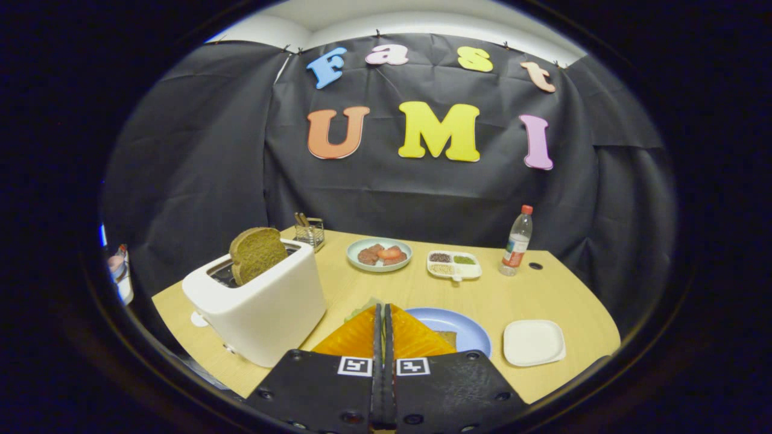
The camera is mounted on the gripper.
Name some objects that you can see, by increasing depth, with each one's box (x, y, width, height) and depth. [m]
- brown bread slice: [229, 227, 59, 59], 0.209 m
- blue plate: [405, 307, 87, 51], 0.257 m
- plastic bottle: [499, 205, 34, 71], 0.453 m
- white divided dish: [426, 250, 56, 31], 0.502 m
- cooked sausage: [358, 249, 21, 16], 0.575 m
- yellow letter: [398, 101, 82, 61], 0.717 m
- orange letter: [308, 106, 62, 53], 0.804 m

